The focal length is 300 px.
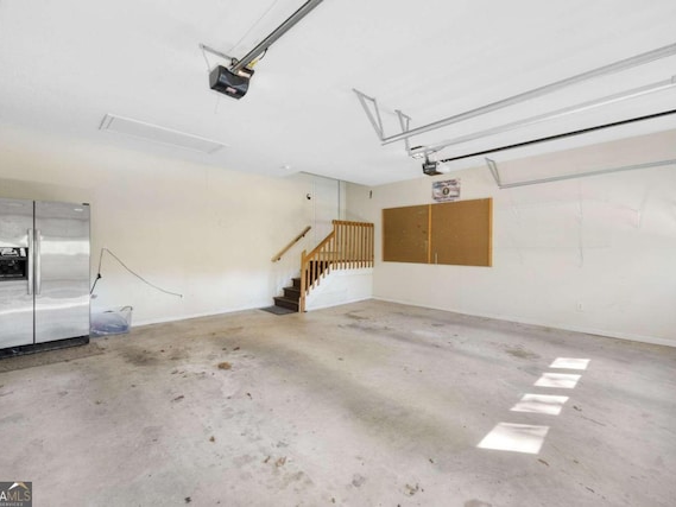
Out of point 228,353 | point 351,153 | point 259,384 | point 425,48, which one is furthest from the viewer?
point 351,153

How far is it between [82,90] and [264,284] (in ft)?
15.1

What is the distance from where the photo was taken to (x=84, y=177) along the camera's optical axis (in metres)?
4.66

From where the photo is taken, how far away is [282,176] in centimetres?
703

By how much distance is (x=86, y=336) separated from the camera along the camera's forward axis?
4162 mm

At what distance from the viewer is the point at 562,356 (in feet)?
12.8

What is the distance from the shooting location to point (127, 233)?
5.06 meters

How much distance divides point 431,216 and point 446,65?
451 cm

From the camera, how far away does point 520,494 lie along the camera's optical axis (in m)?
1.71

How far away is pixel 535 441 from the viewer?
7.25 feet

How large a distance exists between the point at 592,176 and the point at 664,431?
3963mm

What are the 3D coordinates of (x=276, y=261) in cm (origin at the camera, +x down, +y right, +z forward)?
(19, -145, 715)

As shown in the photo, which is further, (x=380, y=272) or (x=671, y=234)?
(x=380, y=272)

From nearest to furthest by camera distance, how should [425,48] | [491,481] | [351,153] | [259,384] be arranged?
[491,481] < [425,48] < [259,384] < [351,153]

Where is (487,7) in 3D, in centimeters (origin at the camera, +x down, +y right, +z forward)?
(-164, 100, 204)

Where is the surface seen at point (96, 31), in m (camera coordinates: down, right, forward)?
(-1.67, -1.81, 2.28)

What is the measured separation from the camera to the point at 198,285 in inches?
233

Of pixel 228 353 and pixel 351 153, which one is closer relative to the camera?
pixel 228 353

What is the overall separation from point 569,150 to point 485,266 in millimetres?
2397

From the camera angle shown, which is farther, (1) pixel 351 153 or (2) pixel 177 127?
(1) pixel 351 153

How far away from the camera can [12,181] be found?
4.15 m

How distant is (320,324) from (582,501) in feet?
13.4

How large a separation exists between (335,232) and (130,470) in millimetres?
5812
